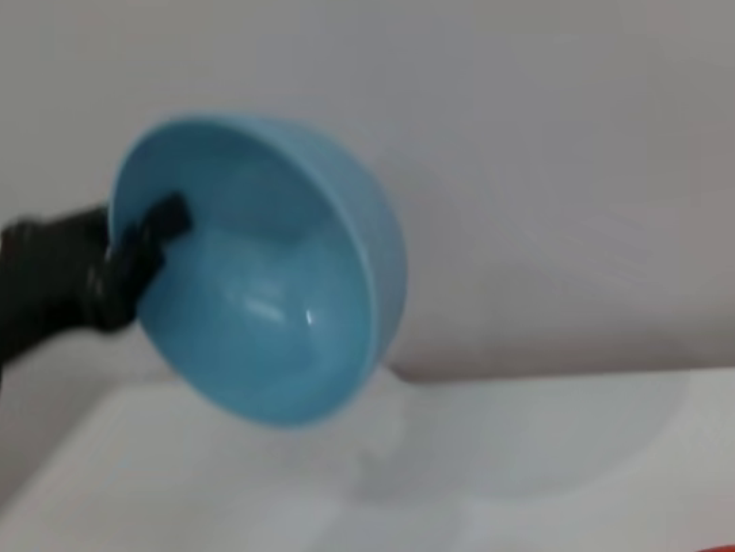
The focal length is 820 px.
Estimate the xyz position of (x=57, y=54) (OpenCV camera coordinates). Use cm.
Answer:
(-22.2, -15.9, 60.2)

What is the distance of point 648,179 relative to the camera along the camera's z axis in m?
0.519

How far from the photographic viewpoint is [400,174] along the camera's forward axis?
0.580 m

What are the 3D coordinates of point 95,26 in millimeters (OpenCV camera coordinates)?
(-187, -172, 577)

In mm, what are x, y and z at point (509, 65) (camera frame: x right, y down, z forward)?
(87, -129, 501)

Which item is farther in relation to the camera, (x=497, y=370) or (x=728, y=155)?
(x=497, y=370)

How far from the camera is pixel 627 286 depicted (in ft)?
1.909

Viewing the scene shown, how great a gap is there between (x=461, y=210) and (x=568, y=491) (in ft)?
0.670

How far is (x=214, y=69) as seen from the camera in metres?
0.570

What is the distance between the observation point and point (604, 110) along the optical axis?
0.499 m

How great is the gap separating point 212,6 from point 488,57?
18.3 centimetres

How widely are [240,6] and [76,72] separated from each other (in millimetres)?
151

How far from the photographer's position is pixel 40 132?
2.136 ft

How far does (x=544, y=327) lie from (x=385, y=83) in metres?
0.229

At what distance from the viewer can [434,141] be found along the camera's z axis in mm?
553

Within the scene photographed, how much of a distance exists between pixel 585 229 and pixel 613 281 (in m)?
0.049

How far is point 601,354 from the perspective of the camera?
0.630m

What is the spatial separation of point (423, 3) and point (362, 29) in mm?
44

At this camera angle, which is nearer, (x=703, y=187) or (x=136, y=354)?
(x=703, y=187)

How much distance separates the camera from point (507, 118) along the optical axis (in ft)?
1.721
